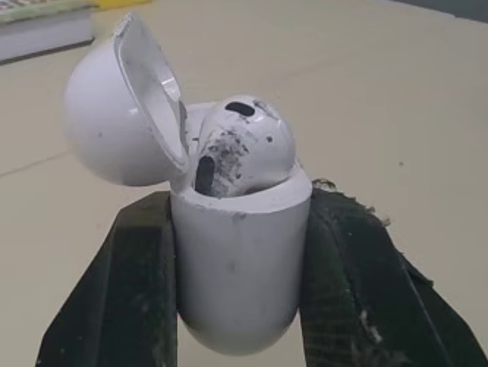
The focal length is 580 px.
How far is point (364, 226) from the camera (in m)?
0.07
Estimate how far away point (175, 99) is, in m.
0.08
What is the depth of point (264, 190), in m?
0.08
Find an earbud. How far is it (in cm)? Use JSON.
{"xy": [244, 140], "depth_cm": 7.6}
